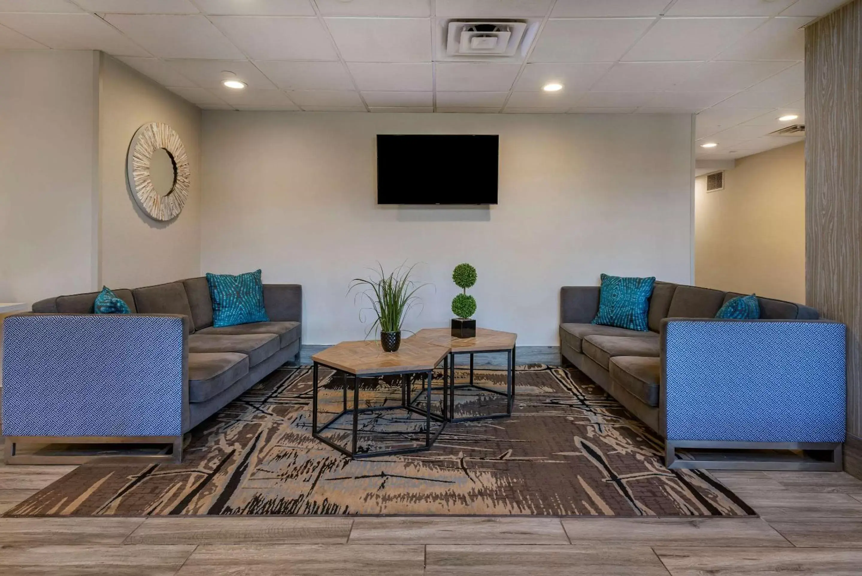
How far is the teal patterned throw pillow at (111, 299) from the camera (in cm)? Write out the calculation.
Edges: (93, 311), (131, 311)
True size ≈ 22.5 cm
Size in pixels = 131 - 93 = 38 px
Focal length ≈ 480 px
Depth = focal length · true size / size in pixels = 480 · 22.5 / 38 = 284.2 cm
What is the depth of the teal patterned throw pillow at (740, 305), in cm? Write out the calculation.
Edges: (716, 314), (760, 311)
True size ≈ 26.4 cm
Size in pixels = √((760 - 716)² + (314 - 311)²) = 44 px
Depth = focal length · true size / size in pixels = 480 · 26.4 / 44 = 288.0 cm
